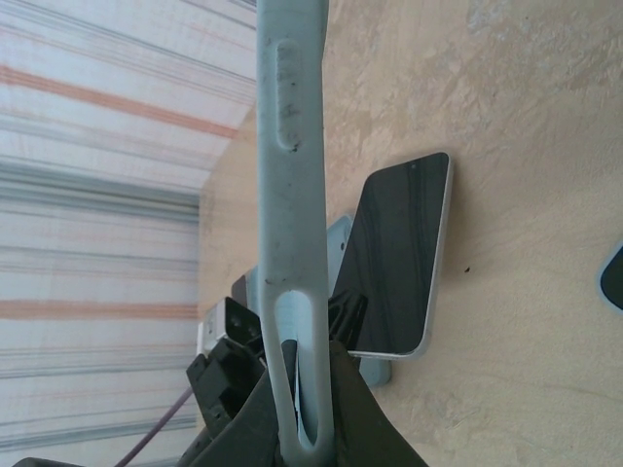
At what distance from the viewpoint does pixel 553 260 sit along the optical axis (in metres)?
0.20

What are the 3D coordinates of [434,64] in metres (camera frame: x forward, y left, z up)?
(0.292, -0.096, 0.127)

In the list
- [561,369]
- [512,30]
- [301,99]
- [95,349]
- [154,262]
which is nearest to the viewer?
[301,99]

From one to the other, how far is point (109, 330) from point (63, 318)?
0.280 feet

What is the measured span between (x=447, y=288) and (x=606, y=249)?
3.80 inches

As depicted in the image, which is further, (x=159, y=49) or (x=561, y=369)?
(x=159, y=49)

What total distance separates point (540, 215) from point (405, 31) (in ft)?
0.67

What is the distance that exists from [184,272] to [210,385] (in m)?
0.73

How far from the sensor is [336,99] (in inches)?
16.20

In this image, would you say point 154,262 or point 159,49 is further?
point 154,262

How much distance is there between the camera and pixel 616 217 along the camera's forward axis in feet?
0.58

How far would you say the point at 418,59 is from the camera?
0.31 metres

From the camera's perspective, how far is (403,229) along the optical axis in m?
0.25

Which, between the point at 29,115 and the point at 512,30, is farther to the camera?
the point at 29,115

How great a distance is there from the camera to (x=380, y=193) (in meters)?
0.29

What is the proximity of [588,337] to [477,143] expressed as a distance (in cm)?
13.0

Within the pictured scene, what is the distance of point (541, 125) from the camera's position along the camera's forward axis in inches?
8.42

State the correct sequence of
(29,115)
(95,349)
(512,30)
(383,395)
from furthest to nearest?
1. (95,349)
2. (29,115)
3. (383,395)
4. (512,30)

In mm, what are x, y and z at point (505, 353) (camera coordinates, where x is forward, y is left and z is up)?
(217, -112, -70)

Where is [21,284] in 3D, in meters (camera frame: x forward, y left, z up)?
(0.726, 0.549, -0.102)

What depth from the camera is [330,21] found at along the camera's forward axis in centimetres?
44.4

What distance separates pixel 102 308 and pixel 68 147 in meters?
0.33

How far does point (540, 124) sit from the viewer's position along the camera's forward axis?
21.4cm
